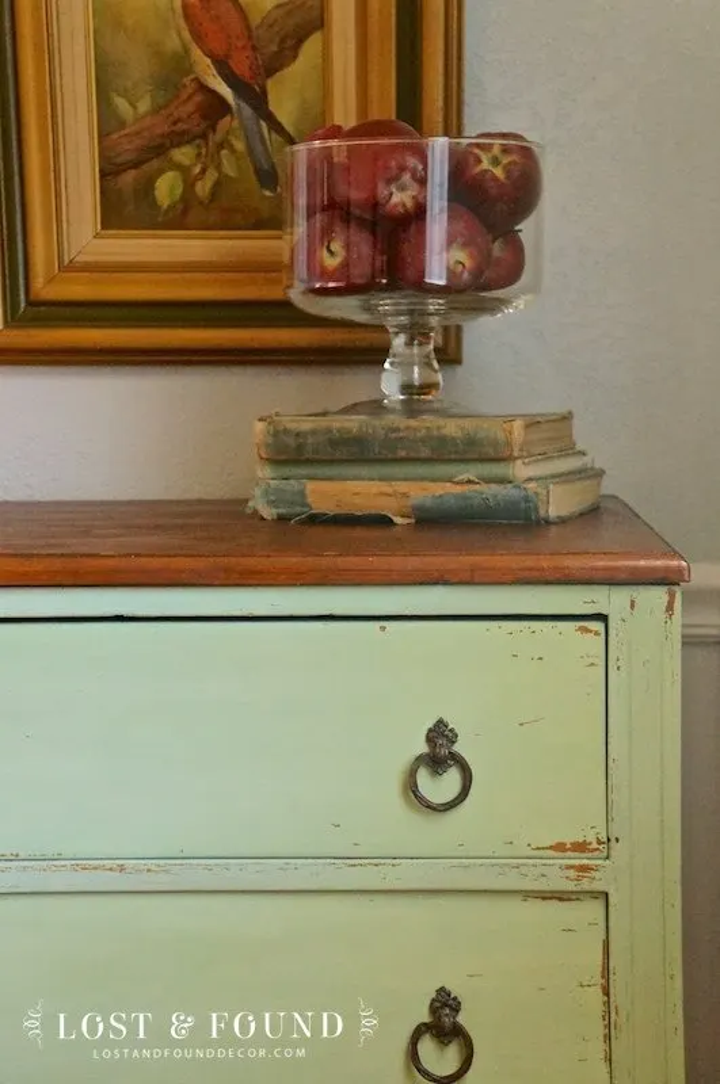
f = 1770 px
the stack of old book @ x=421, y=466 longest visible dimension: 0.9 feet
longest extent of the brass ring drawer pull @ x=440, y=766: 0.2 feet
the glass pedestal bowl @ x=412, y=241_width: 0.7 feet
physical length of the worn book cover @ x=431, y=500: 0.9 feet
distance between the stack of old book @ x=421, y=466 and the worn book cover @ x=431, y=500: 0.1 feet
